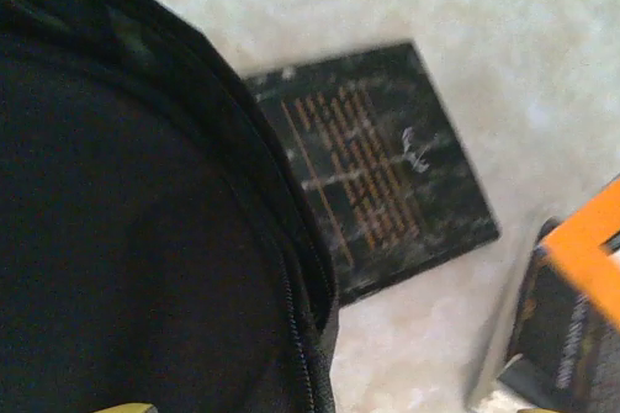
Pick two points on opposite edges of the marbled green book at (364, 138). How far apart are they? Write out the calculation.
Real span ≈ 14.4 cm
Edges: (330, 58), (422, 272)
Span in the image = √((422 − 330)² + (272 − 58)²) = 233 px
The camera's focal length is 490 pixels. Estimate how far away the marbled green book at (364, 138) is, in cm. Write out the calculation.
Distance = focal length × real span / span in the image = 490 × 14.4 / 233 = 30.3 cm
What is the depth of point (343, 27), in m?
0.331
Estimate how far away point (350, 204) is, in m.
0.283
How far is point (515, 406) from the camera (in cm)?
27.8
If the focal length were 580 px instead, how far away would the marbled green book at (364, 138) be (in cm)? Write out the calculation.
Distance = focal length × real span / span in the image = 580 × 14.4 / 233 = 35.8 cm
